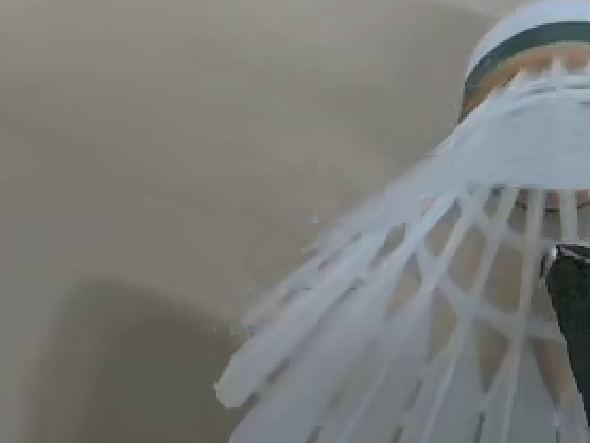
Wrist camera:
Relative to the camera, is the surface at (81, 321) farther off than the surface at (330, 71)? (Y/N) N
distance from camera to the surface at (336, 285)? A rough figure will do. approximately 11cm
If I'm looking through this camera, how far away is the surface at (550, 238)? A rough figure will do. approximately 12cm
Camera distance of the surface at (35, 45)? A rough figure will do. approximately 14cm
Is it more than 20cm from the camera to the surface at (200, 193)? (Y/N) N
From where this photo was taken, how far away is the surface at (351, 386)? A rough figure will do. approximately 11cm
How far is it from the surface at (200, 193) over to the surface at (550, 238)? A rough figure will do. approximately 5cm
